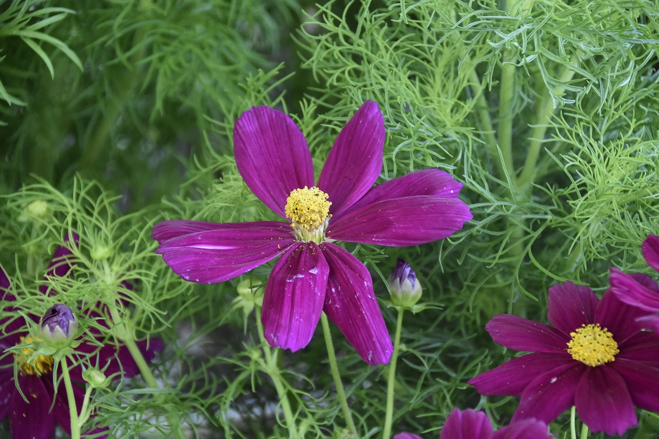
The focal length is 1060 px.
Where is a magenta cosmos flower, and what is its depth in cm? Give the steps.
Location: (316, 227)
Edge pixels: (169, 264), (458, 190)
Apparent size = √((458 − 169)² + (264 − 190)²) = 298 px
Actual size ≈ 7.2 cm
Distance = focal length × actual size ÷ apparent size = 1060 × 7.2 ÷ 298 = 25.6 cm
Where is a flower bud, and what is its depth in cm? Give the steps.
Location: (404, 285)
Edge pixels: (400, 258), (406, 305)
Apparent size = √((406 − 400)² + (305 − 258)²) = 47 px
Actual size ≈ 1.2 cm
Distance = focal length × actual size ÷ apparent size = 1060 × 1.2 ÷ 47 = 27.1 cm
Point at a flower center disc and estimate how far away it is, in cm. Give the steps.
Location: (308, 210)
Edge pixels: (305, 240), (309, 188)
Apparent size = √((309 − 305)² + (240 − 188)²) = 52 px
Actual size ≈ 1.3 cm
Distance = focal length × actual size ÷ apparent size = 1060 × 1.3 ÷ 52 = 26.5 cm
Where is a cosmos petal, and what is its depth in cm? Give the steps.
Location: (400, 221)
Edge pixels: (327, 229), (470, 213)
Apparent size = √((470 − 327)² + (229 − 213)²) = 144 px
Actual size ≈ 3.4 cm
Distance = focal length × actual size ÷ apparent size = 1060 × 3.4 ÷ 144 = 25.0 cm
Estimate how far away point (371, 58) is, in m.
0.31
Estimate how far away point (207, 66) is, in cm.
36.8
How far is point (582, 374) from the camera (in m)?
0.24
